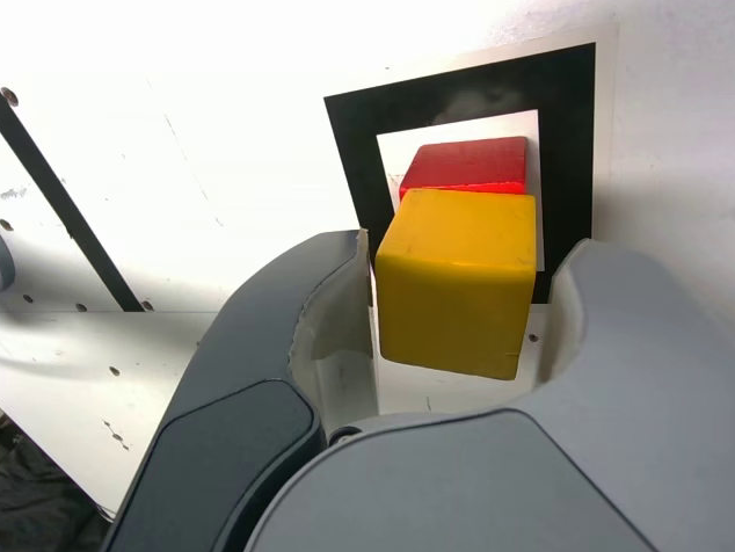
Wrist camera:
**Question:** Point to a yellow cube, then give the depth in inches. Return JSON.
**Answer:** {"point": [457, 282], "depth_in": 4.5}

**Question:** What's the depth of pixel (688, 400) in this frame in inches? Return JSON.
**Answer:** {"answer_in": 2.5}

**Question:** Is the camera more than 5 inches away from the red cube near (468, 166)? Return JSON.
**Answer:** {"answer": true}

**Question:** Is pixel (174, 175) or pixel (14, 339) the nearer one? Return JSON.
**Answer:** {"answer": "pixel (174, 175)"}

